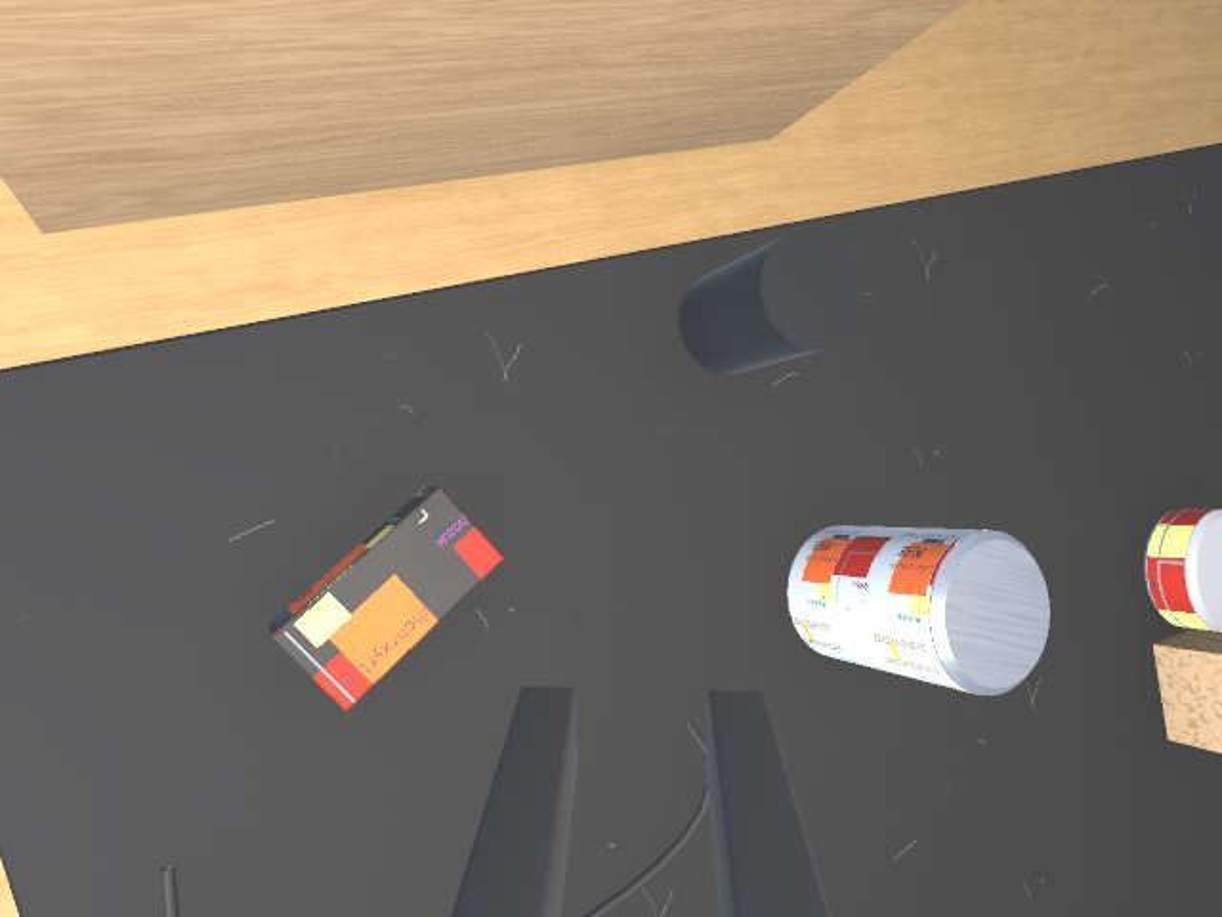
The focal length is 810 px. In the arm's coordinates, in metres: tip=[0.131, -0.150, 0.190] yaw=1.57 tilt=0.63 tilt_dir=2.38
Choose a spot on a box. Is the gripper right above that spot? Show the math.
Box: pixel (384, 595)
Going straight down, the gripper lands at: (384, 584)
Offset right in the picture: about 0.000 m
Offset up in the picture: about -0.004 m
Picture right, in the arm's axes = (cos(yaw), sin(yaw)) = (cos(1.57), sin(1.57)) = (0.001, 1.000)
Picture up, in the arm's axes = (-sin(yaw), cos(yaw)) = (-1.000, 0.001)
Move = offset right * picture right + offset up * picture up = 0.000 * (0.001, 1.000) + (-0.004) * (-1.000, 0.001) = (0.004, 0.000) m
Target = tip + move = (0.131, -0.150) + (0.004, 0.000) = (0.135, -0.150) m
Distance to move = sqrt(0.004^2 + 0.000^2) = 0.004 m
Lined up (within 0.02 m)? 0.004 < 0.02, so yes
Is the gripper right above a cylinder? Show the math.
Cylinder: pixel (770, 306)
Going straight down, the gripper lands at: (384, 584)
Offset right in the picture: about 0.158 m
Offset up in the picture: about 0.123 m
Picture right, in the arm's axes = (cos(yaw), sin(yaw)) = (cos(1.57), sin(1.57)) = (0.001, 1.000)
Picture up, in the arm's axes = (-sin(yaw), cos(yaw)) = (-1.000, 0.001)
Move = offset right * picture right + offset up * picture up = 0.158 * (0.001, 1.000) + 0.123 * (-1.000, 0.001) = (-0.123, 0.158) m
Target = tip + move = (0.131, -0.150) + (-0.123, 0.158) = (0.008, 0.008) m
Distance to move = sqrt((-0.123)^2 + 0.158^2) = 0.200 m
Lined up (within 0.02 m)? 0.200 >= 0.02, so no
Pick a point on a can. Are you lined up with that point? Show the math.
Can: pixel (923, 604)
Going straight down, the gripper lands at: (384, 584)
Offset right in the picture: about 0.220 m
Offset up in the picture: about -0.008 m
Picture right, in the arm's axes = (cos(yaw), sin(yaw)) = (cos(1.57), sin(1.57)) = (0.001, 1.000)
Picture up, in the arm's axes = (-sin(yaw), cos(yaw)) = (-1.000, 0.001)
Move = offset right * picture right + offset up * picture up = 0.220 * (0.001, 1.000) + (-0.008) * (-1.000, 0.001) = (0.008, 0.220) m
Target = tip + move = (0.131, -0.150) + (0.008, 0.220) = (0.139, 0.070) m
Distance to move = sqrt(0.008^2 + 0.220^2) = 0.220 m
Lined up (within 0.02 m)? 0.220 >= 0.02, so no
